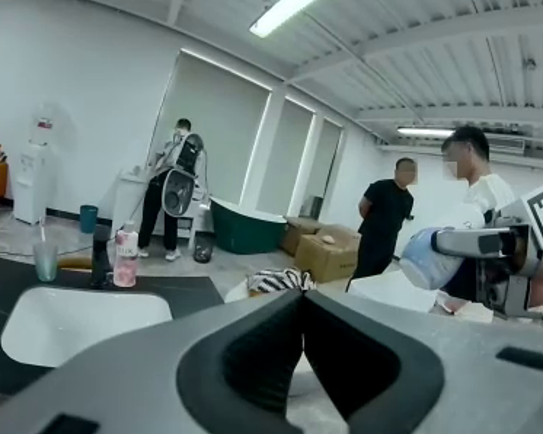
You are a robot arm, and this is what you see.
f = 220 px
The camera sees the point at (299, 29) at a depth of 1.93 m.
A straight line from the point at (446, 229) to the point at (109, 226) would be 3.44 m long.
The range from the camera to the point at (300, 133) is 3.81 m.
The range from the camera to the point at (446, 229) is 0.20 m.
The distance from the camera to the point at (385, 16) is 1.32 m.
